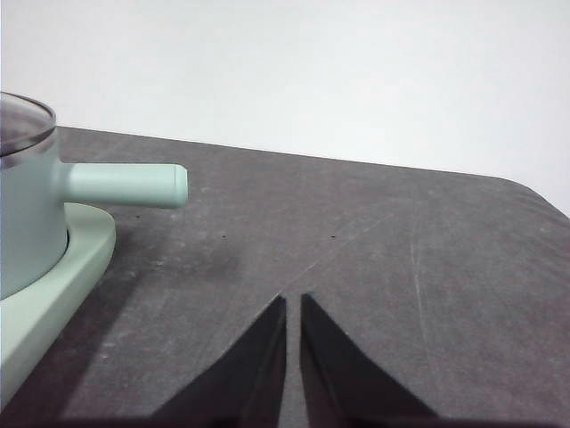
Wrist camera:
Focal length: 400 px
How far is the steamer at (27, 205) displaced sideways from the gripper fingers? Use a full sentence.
Measured left/right from the fingertips, the steamer at (27, 205) sits 15.7 cm left.
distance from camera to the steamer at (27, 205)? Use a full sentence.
The estimated depth of the steamer at (27, 205) from the camera is 23.8 cm.
